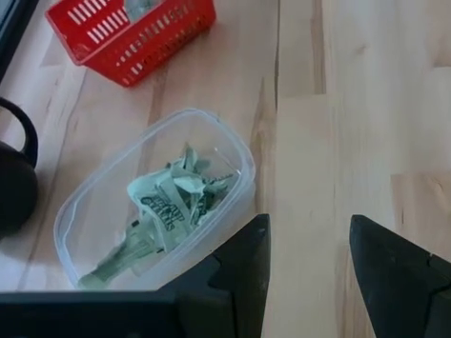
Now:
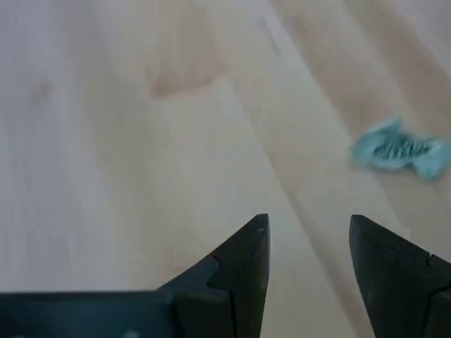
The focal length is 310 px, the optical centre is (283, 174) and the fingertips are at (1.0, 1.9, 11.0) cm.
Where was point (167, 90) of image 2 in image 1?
[441, 63]
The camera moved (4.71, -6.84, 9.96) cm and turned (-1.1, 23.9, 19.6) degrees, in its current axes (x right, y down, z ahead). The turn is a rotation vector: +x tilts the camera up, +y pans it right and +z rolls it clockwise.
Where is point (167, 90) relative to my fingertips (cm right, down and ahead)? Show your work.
In image 1: (441, 63)
Lens distortion: small
With the camera's turn undone = (441, 63) rotated by (1.1, -23.9, -19.6) degrees = (261, 44)
Parallax in x = 261 − 167 = 94 px
Pixels from centre = 261 − 283 = -22 px
Depth = (focal length × move right − pixels from centre × move ahead) ÷ parallax = (310 × 4.71 − (-22) × 9.96) ÷ 94 = (1460.1 − (-219.12)) ÷ 94 = 1679.22 ÷ 94 = 17.9 cm
Right of the camera = (x − centre x) × depth ÷ focal length = (167 − 283) × 17.9 ÷ 310 = -6.7 cm
Down from the camera = (y − centre y) × depth ÷ focal length = (90 − 174) × 17.9 ÷ 310 = -4.9 cm
Offset = (right, down, depth) − fingertips = (-6.7, -4.9, 17.9) − (1.0, 1.9, 11.0) = (-7.7, -6.8, 6.9) cm
Would closing now pinch that exact spot? no
